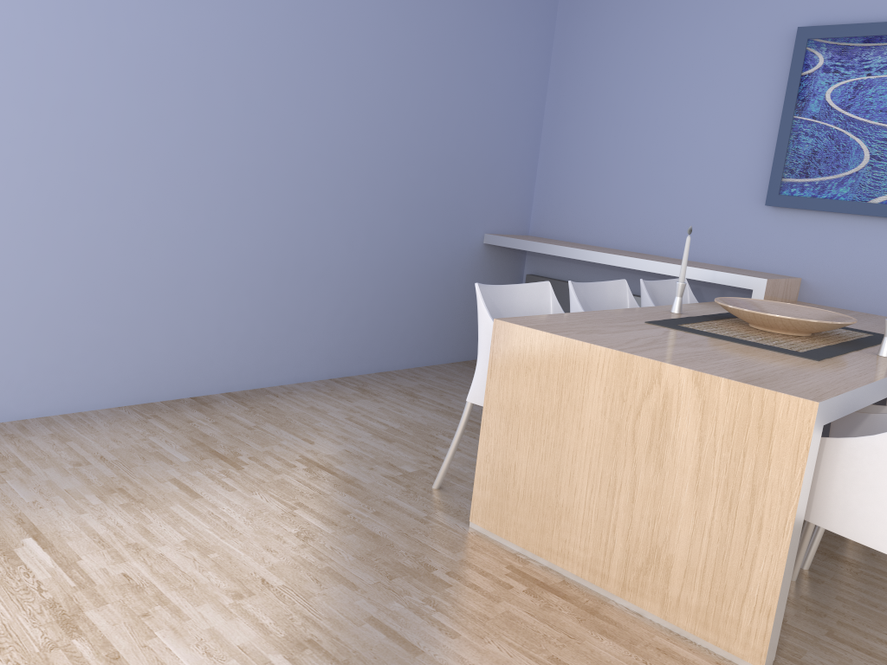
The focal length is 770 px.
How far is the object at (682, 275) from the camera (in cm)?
304.0
